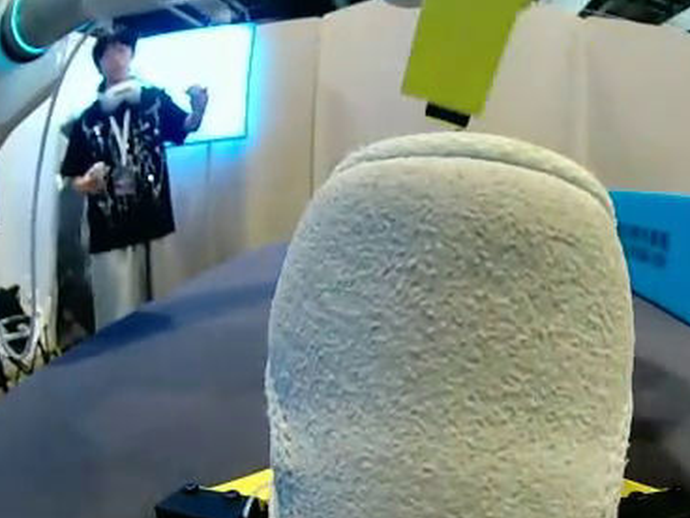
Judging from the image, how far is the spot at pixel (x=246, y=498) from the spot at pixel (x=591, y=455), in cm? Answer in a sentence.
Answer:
The vector from the spot at pixel (x=246, y=498) to the spot at pixel (x=591, y=455) has a length of 7.9cm.
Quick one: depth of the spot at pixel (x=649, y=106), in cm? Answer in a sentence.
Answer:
In camera coordinates, the spot at pixel (x=649, y=106) has a depth of 134.2cm.
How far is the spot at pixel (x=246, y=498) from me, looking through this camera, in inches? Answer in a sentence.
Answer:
Looking through the camera, the spot at pixel (x=246, y=498) is about 3.3in away.
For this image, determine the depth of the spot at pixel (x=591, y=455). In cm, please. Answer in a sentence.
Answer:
The estimated depth of the spot at pixel (x=591, y=455) from the camera is 4.9cm.
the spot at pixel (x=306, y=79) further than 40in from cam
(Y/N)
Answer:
Y
